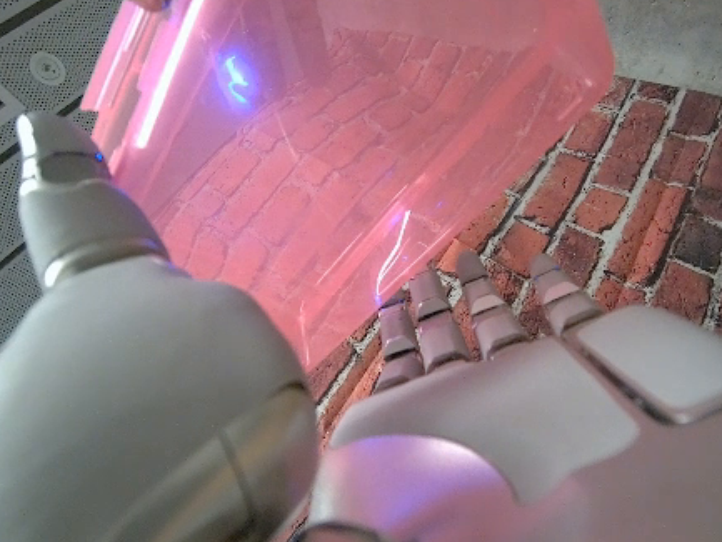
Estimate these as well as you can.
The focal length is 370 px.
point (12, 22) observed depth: 98.8 cm
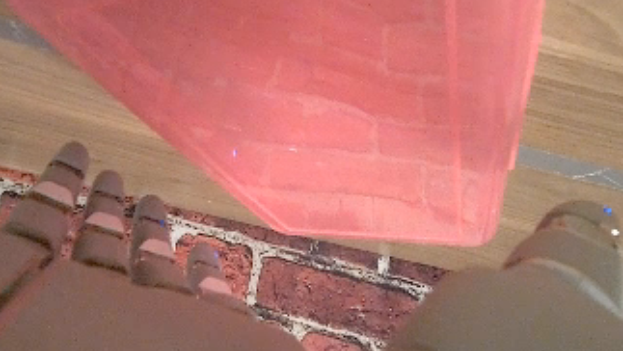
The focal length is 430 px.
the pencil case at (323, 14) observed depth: 9.1 cm
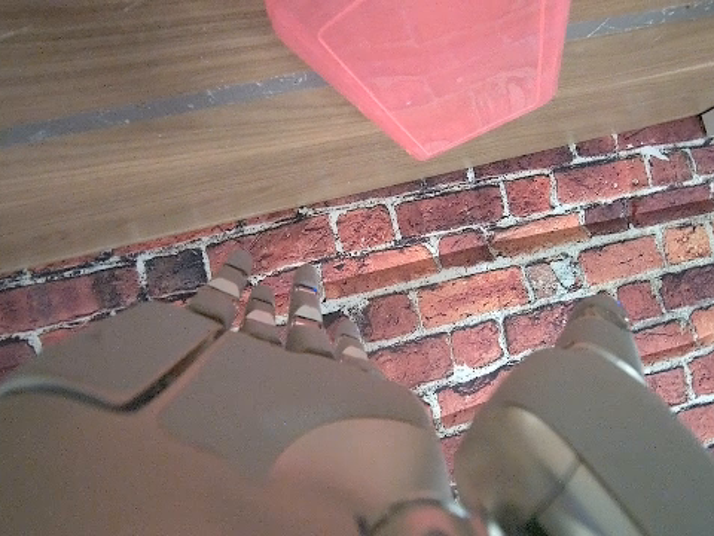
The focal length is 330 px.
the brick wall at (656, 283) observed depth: 54.6 cm
